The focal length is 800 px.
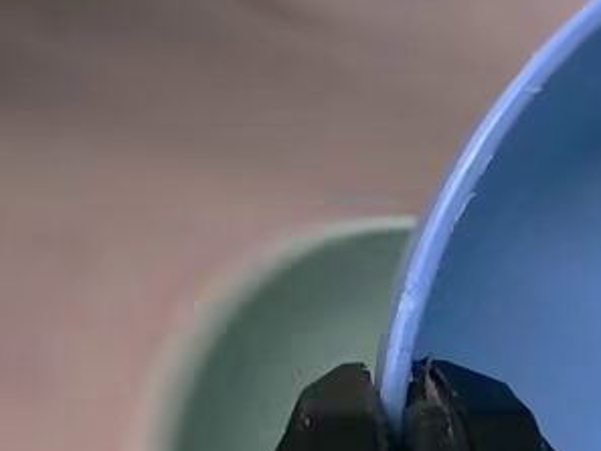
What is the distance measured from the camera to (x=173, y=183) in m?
0.260

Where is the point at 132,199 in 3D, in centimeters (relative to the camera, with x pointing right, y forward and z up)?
(-5.2, 25.2, 0.8)

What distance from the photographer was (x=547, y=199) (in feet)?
0.373

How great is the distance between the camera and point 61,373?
21.2 cm

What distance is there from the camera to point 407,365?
82 millimetres

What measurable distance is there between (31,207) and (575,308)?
0.173 meters

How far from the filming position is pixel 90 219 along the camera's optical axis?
244 millimetres

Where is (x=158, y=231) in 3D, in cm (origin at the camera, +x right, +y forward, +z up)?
(-4.4, 24.7, -0.2)

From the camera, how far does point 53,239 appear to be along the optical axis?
0.776ft

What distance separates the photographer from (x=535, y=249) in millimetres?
116

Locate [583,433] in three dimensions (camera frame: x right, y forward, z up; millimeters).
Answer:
(45, 124, -33)

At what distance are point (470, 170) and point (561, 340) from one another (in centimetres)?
5.1

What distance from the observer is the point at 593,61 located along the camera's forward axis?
0.303 feet

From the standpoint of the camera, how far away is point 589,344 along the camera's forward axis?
0.124m
